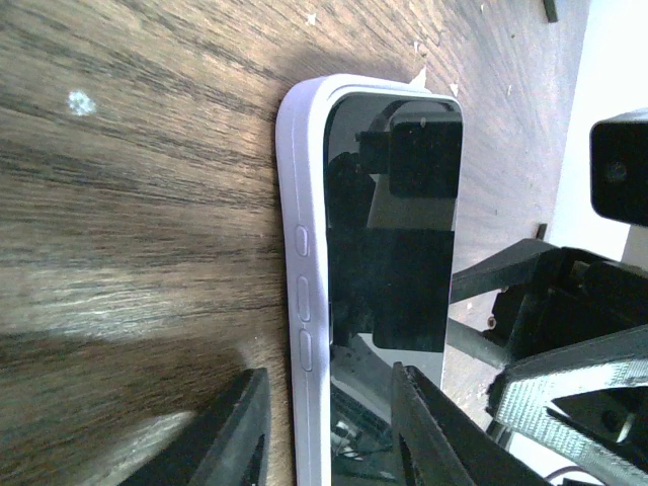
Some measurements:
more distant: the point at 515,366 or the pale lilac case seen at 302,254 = The point at 515,366
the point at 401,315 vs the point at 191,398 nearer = The point at 191,398
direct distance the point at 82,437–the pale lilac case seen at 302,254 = 54 mm
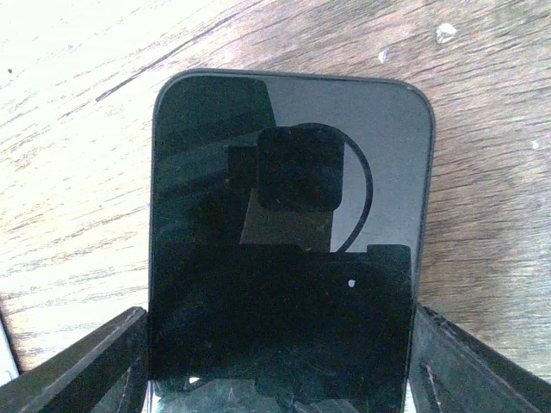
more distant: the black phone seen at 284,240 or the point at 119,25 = The point at 119,25
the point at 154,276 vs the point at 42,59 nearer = The point at 154,276
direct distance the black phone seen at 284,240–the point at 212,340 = 33 mm
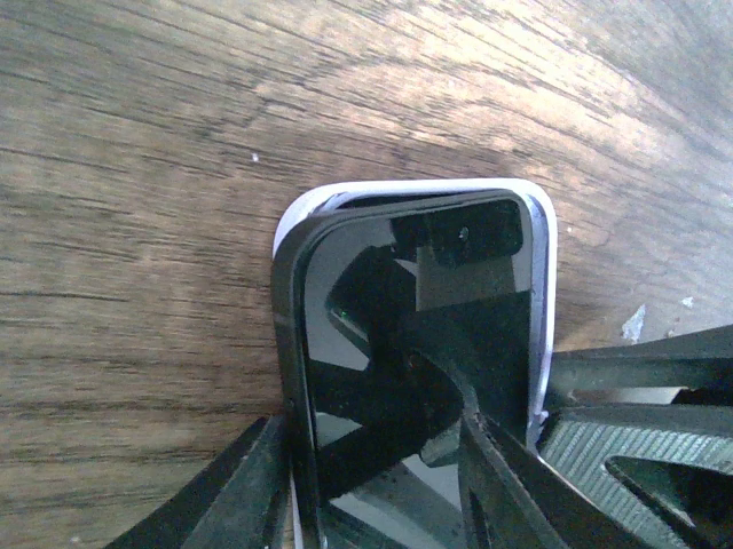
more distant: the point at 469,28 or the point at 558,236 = The point at 558,236
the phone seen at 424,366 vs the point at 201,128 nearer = The point at 201,128
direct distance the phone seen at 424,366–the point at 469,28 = 83 mm
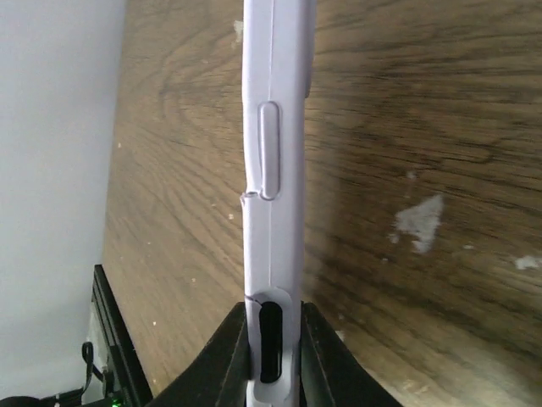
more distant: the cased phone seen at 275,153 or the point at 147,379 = The point at 147,379
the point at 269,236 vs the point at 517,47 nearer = The point at 269,236
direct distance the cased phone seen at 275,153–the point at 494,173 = 67 mm
